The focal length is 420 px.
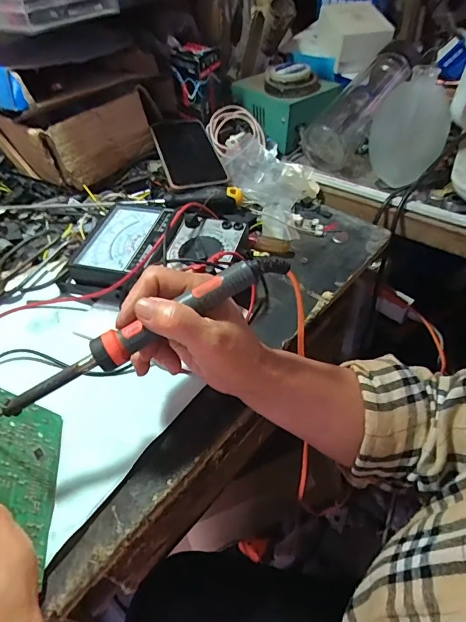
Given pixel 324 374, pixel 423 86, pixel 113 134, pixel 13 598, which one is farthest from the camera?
pixel 113 134

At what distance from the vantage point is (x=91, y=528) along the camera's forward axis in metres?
0.30

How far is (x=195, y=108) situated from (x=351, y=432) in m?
0.48

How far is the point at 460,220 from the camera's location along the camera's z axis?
499 millimetres

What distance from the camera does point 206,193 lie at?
51.3cm

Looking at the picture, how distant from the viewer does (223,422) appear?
355 millimetres

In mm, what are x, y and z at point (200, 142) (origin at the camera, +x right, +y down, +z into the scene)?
(-48, -255, 630)

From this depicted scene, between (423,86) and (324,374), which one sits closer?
(324,374)

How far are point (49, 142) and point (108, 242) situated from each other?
0.562 ft

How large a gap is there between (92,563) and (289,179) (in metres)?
0.47

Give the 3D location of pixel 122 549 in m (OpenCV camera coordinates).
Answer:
(-0.079, 0.170, 0.297)

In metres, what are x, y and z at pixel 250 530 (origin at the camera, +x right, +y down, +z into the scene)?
(0.028, 0.343, 0.654)

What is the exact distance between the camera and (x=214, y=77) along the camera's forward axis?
57.4 centimetres

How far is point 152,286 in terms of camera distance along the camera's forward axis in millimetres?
291

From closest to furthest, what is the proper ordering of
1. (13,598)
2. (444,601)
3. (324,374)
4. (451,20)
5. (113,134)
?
1. (13,598)
2. (444,601)
3. (324,374)
4. (113,134)
5. (451,20)

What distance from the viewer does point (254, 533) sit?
65.9cm

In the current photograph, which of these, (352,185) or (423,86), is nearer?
(423,86)

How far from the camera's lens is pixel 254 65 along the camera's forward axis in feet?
2.15

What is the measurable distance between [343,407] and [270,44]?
50.5cm

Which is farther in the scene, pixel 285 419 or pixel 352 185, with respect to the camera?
pixel 352 185

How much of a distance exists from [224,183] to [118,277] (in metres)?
0.20

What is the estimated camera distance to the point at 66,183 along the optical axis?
0.55 meters

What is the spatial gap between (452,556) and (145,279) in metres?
0.27
